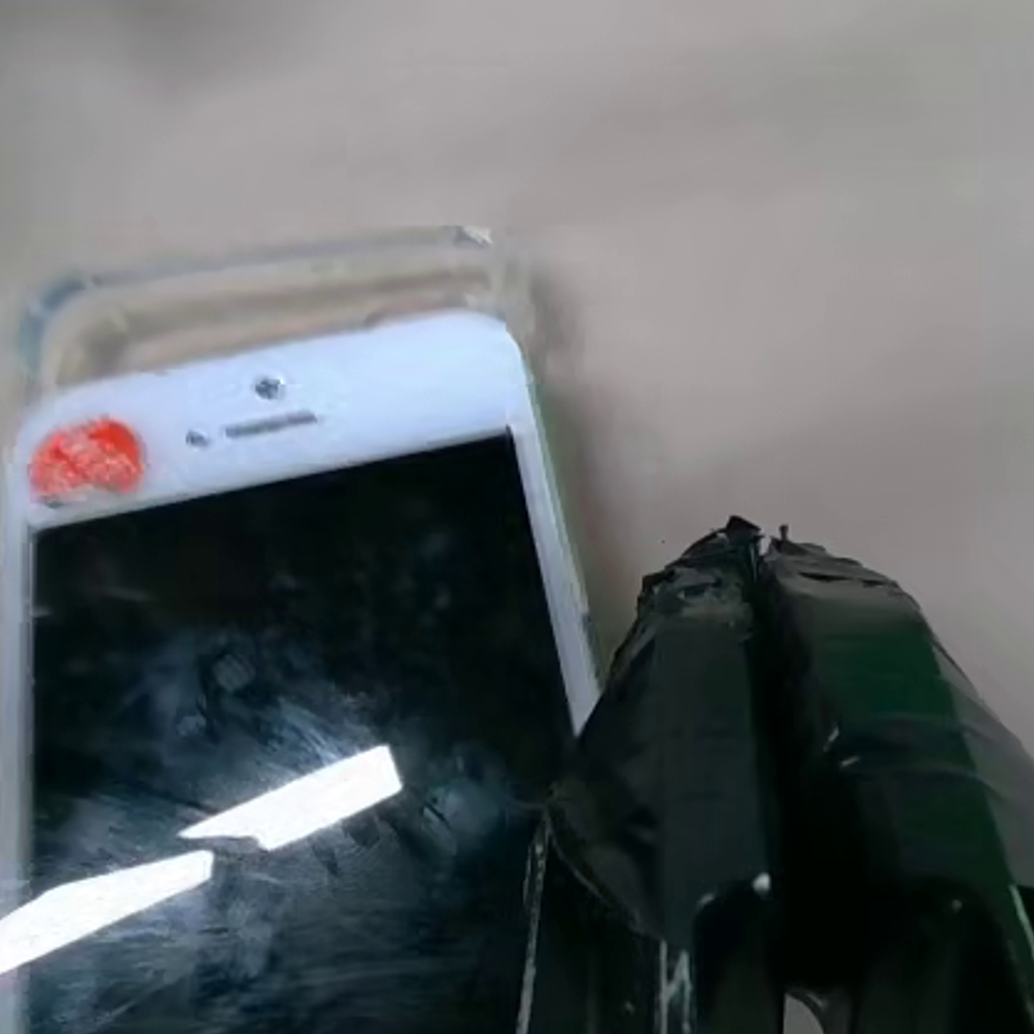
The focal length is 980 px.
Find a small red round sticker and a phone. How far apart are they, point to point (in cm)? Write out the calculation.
Small red round sticker: at (95, 455), depth: about 11.4 cm
Phone: at (303, 688), depth: about 10.4 cm
Offset across the image: about 3.8 cm
Depth offset = 11.4 - 10.4 = 1.0 cm
Distance = sqrt(offset across the image^2 + depth offset^2) = sqrt(3.8^2 + 1.0^2) = 3.9 cm
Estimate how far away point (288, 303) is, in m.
0.131
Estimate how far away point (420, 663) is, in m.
0.105
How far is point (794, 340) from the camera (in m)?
0.130
